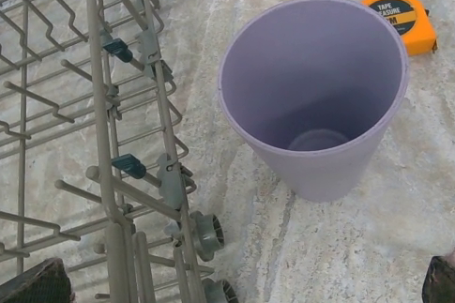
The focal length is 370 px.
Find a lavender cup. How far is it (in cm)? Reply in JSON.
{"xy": [313, 97], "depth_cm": 25.2}
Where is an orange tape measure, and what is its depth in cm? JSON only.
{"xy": [401, 17], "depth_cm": 29.2}
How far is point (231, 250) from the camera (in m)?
0.27
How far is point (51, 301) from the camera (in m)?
0.09
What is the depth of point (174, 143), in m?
0.23
